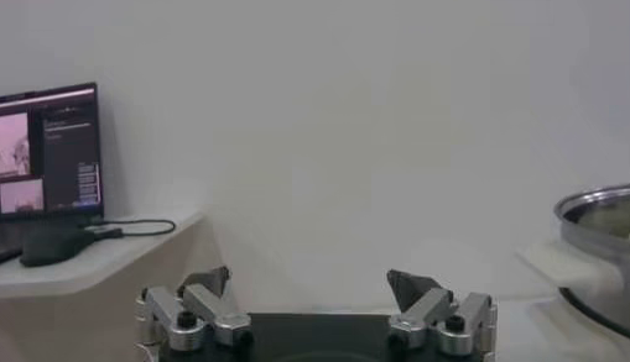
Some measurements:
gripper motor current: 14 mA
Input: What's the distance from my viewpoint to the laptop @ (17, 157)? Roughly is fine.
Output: 73 centimetres
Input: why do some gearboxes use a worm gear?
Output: It gives a big speed reduction in a compact space and often resists being driven backwards.
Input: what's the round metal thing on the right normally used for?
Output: cooking food
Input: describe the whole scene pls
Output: Two metal gripper fingers with dark tips stick up at the bottom of the frame, in front of a plain pale wall. On the left, a lit screen sits on a white surface with a dark object and a black cable next to it. On the right, part of a shiny round metal vessel is visible.
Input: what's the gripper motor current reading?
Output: 14 mA
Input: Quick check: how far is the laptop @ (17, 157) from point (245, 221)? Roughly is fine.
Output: 45 centimetres
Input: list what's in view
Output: gripper jaws, screen, black cable, metal pot, white wall
